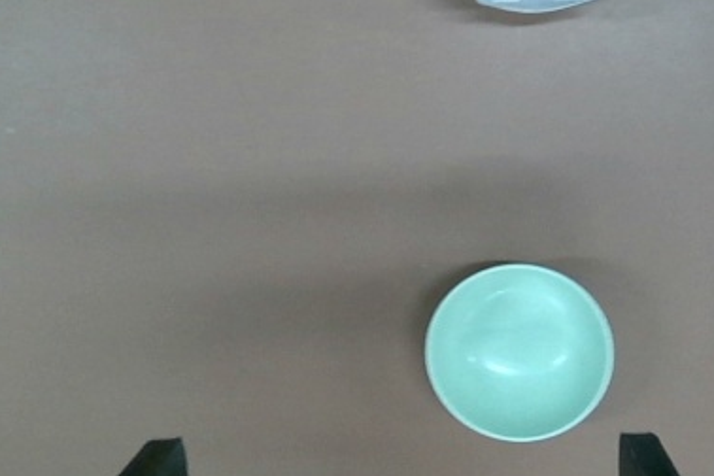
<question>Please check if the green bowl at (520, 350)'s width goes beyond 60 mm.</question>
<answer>yep</answer>
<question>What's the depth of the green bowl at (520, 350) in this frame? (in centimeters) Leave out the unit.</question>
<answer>57.2</answer>
